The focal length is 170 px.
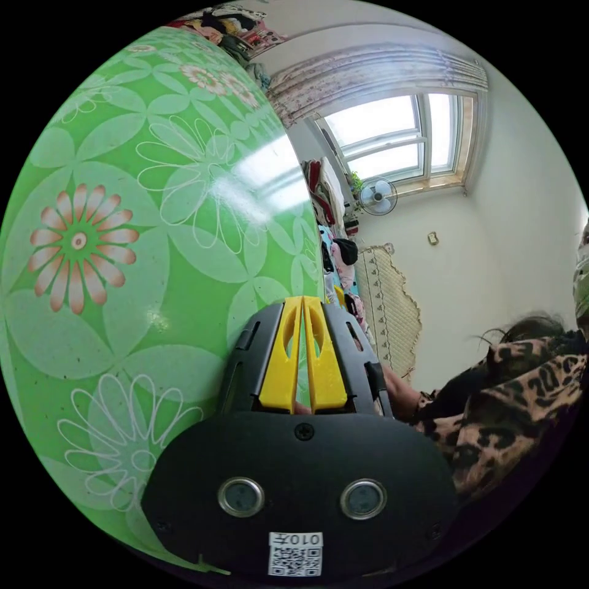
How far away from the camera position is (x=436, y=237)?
6.999 feet

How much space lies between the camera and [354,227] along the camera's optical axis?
8.352 ft

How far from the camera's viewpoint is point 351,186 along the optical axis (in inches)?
84.04

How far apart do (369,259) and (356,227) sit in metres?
0.64

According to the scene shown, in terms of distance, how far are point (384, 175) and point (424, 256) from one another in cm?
151.7

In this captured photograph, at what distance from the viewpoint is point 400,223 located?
7.896 ft

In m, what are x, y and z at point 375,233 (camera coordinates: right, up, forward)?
(1.299, 1.086, 2.548)

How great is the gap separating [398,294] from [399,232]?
3.575 feet

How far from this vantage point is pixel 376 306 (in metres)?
2.18

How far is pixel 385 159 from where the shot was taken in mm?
1942

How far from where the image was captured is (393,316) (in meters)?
2.08

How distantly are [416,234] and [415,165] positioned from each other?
4.047ft

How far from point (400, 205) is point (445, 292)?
1.64 m

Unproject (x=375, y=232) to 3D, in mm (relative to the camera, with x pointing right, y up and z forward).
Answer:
(1301, 1098, 2550)

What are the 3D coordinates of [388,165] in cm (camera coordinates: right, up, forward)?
(149.8, 217.4, 206.4)

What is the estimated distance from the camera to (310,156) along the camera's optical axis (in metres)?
1.68

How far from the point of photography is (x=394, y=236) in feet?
7.97
